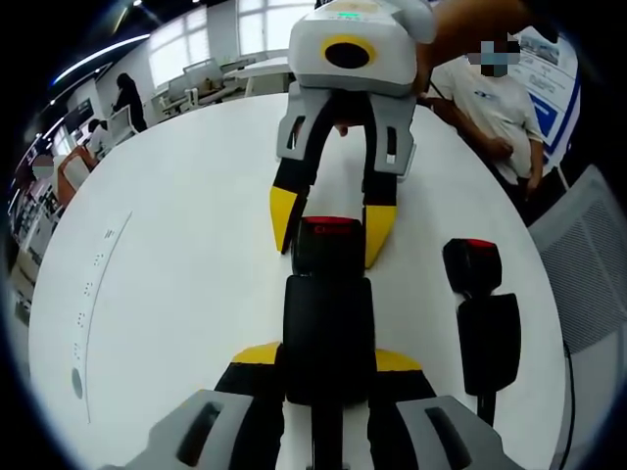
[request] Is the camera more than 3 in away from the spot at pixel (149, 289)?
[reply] Yes.
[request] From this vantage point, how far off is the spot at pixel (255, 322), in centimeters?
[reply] Approximately 12.5 cm.
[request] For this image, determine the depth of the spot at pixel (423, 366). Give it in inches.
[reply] Approximately 4.4 in.
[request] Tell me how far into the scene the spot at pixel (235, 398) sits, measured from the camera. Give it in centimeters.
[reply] Approximately 5.6 cm.
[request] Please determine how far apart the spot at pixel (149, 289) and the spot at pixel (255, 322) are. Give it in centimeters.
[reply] Approximately 10.5 cm.
